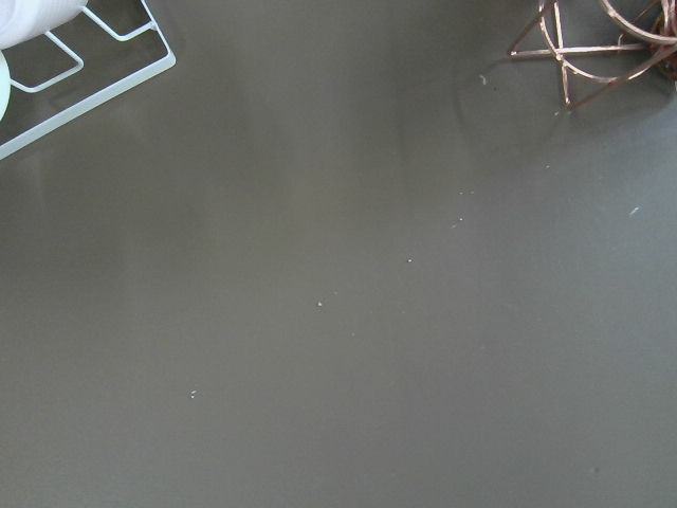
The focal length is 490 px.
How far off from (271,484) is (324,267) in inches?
6.36

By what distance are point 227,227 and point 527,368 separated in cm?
24.4

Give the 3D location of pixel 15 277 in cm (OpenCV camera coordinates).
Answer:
(-23.0, 1.5, 34.9)

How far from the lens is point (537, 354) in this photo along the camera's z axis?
36.6 cm

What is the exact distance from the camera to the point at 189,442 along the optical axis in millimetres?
354

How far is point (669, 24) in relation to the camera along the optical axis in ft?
1.056

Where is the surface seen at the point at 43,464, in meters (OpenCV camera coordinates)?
(-0.210, 0.147, 0.348)

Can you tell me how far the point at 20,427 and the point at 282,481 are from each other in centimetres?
19.0

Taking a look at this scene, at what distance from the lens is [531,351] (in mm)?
366

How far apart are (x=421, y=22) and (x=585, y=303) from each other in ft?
0.801

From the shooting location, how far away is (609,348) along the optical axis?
37.0cm

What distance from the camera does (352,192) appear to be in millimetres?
363

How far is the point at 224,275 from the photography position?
357 mm

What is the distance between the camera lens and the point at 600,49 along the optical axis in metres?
0.374

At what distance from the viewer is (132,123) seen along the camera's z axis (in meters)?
0.356

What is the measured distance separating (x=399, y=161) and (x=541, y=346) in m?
0.174

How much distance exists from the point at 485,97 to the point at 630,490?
31.5 cm

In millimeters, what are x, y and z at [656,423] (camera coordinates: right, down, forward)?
(240, 126, 370)
